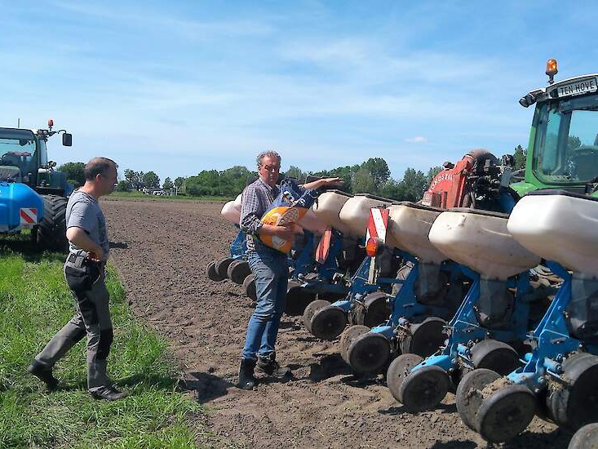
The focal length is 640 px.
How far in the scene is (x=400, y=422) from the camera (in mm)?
4004

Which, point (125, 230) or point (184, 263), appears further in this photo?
point (125, 230)

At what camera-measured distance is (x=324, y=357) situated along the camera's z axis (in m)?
5.56

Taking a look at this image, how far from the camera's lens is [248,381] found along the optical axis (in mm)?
4747

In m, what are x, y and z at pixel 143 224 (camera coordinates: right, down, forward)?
(-4.56, 0.01, 18.92)

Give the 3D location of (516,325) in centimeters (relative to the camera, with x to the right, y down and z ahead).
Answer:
(153, 71, 447)

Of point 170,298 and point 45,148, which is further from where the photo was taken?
point 45,148

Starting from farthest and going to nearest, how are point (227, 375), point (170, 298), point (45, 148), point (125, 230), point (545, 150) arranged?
point (125, 230) → point (45, 148) → point (170, 298) → point (545, 150) → point (227, 375)

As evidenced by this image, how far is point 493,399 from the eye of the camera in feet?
10.5

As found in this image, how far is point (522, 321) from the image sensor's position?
447cm

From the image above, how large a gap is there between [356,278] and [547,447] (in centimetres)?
239

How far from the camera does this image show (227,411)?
14.0 feet

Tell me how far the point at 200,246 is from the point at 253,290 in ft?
21.0

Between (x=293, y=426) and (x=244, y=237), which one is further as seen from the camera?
(x=244, y=237)

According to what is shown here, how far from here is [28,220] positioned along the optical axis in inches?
418

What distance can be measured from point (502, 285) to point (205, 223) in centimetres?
1642

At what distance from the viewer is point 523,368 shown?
3571 millimetres

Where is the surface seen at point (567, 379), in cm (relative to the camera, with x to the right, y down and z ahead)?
(141, 81, 334)

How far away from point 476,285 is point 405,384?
3.33ft

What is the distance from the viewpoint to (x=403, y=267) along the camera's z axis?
5588 millimetres

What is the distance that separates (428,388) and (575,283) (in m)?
1.05

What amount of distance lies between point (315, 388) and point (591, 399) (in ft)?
6.52

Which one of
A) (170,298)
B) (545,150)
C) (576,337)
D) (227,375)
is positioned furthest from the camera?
(170,298)
